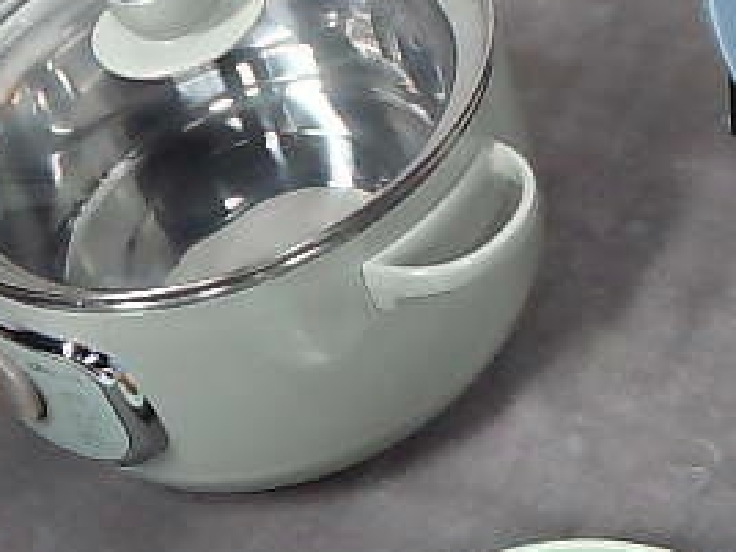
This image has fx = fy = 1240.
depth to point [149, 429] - 45.8 centimeters
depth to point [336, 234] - 41.8 centimeters
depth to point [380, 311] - 43.7 centimeters
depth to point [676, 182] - 58.0 centimeters
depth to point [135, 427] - 45.6 centimeters
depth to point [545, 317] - 54.6 centimeters
